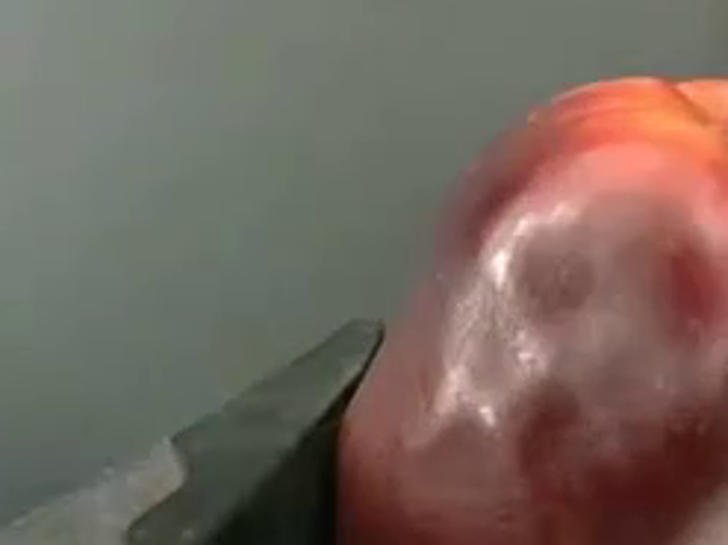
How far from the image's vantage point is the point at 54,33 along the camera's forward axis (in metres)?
0.25

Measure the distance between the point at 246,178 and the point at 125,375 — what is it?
54 mm

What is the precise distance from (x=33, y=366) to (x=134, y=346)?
24mm

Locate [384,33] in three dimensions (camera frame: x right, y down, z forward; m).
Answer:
(0.005, -0.058, 0.232)

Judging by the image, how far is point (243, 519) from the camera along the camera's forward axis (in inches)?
2.77

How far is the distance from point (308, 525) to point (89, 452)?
175 millimetres

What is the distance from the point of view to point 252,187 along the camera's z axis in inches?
9.38

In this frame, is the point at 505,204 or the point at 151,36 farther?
the point at 151,36

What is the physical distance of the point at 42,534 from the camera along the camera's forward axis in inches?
2.67

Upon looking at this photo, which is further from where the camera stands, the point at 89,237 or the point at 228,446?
the point at 89,237

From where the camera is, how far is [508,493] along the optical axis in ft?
0.23

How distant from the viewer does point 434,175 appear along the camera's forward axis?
0.23m

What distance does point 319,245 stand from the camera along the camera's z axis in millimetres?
235

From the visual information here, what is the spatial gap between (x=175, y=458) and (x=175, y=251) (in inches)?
6.62

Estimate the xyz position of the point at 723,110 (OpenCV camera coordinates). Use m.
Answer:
(0.033, -0.015, 0.082)

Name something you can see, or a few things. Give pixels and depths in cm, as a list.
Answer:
- red apple (685, 381): 6.7 cm

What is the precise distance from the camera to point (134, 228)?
24.4cm
